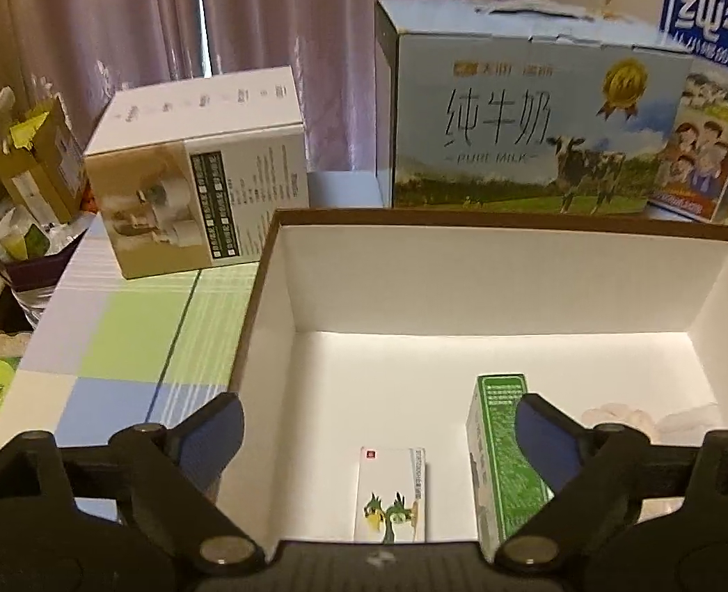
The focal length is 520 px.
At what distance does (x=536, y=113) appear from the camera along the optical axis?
1.307ft

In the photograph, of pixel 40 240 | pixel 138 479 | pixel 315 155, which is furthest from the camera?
pixel 315 155

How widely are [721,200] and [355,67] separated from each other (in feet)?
3.491

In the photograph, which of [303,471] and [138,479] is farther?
[303,471]

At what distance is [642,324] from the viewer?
38.9cm

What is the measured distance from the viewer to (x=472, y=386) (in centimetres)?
37.0

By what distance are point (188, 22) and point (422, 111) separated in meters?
1.054

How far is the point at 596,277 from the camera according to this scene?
0.354 m

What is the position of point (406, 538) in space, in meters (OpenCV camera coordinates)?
(0.022, 0.135, 0.267)

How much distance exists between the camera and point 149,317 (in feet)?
1.381

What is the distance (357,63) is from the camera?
4.267 ft

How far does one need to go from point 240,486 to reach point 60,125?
36.62 inches

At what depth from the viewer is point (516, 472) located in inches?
10.27

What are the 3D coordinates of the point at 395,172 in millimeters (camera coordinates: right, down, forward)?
(26, -103, 427)

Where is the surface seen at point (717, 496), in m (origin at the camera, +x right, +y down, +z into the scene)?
(0.054, 0.032, 0.062)

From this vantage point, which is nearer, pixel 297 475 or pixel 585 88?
pixel 297 475

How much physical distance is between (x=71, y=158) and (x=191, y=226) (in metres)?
0.679

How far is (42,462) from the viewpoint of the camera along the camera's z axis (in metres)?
0.077

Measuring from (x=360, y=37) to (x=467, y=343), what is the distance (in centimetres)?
111.8

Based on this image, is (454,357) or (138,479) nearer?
(138,479)

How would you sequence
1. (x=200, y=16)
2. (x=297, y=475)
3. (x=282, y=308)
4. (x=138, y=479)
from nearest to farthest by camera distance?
(x=138, y=479)
(x=297, y=475)
(x=282, y=308)
(x=200, y=16)

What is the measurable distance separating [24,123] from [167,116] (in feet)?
2.243

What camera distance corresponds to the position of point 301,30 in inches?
47.91
